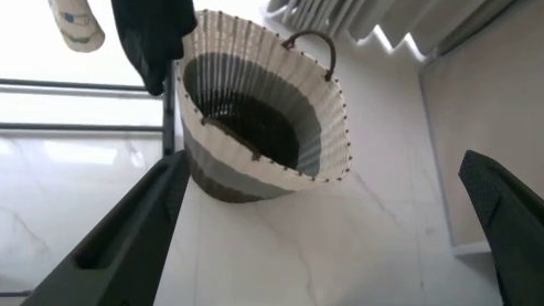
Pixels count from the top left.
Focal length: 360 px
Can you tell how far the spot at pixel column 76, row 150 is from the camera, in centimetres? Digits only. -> 105.6
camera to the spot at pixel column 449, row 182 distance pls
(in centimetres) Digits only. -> 135.2
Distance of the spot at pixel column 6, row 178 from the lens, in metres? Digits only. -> 0.985
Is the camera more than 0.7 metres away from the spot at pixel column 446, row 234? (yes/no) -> yes
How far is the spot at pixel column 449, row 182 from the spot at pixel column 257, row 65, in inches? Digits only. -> 35.4
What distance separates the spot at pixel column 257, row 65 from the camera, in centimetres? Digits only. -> 98.5
